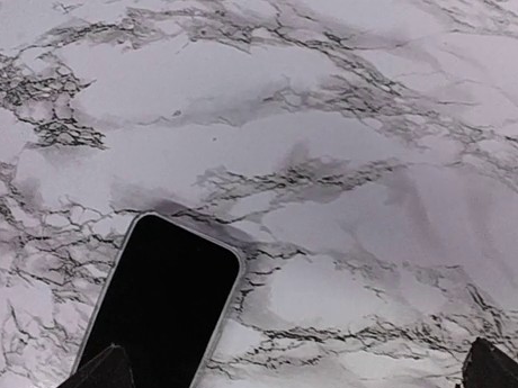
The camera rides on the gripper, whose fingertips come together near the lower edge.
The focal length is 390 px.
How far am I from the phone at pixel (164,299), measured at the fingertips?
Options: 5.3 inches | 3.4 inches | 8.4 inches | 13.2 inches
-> 5.3 inches
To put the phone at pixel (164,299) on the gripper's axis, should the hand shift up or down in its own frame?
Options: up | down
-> down
